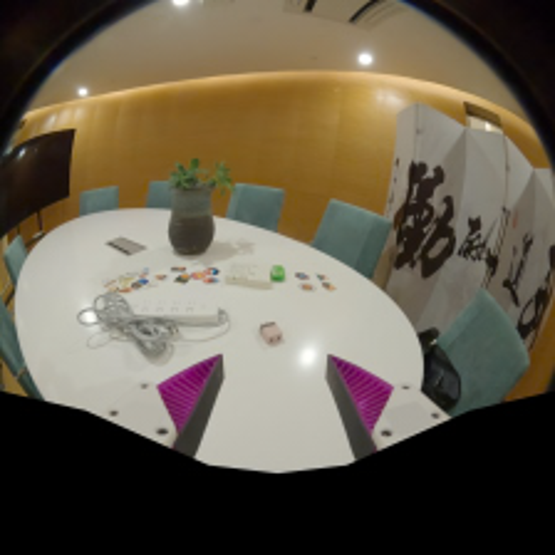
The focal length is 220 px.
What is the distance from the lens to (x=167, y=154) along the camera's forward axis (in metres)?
2.599

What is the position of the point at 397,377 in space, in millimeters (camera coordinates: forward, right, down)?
(418, 287, 242)

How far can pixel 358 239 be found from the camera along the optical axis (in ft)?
4.164

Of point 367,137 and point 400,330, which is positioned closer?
point 400,330

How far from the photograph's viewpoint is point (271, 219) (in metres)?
1.640

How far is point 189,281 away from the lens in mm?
674

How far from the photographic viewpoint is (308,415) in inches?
13.18

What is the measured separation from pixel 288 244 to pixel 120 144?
331.5 centimetres

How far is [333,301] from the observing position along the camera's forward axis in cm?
68.7

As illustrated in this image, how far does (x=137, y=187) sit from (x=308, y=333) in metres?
3.489

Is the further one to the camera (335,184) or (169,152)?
(169,152)

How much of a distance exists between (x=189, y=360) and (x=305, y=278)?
51.7 centimetres

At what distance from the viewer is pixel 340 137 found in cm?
211.4

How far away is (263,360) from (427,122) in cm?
153.8

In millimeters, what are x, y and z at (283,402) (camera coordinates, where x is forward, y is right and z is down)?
(356, 11, 235)

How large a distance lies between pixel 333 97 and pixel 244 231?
2.241m

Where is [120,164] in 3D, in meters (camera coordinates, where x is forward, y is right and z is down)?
(2.335, -2.473, -1.755)

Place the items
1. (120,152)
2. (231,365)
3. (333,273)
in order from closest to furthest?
(231,365) < (333,273) < (120,152)

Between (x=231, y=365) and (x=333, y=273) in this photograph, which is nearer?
(x=231, y=365)

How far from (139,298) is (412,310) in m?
1.739

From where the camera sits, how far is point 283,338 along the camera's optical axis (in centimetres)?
51.3

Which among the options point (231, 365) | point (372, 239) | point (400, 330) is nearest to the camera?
point (231, 365)

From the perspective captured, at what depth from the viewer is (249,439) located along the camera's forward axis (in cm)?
27.8
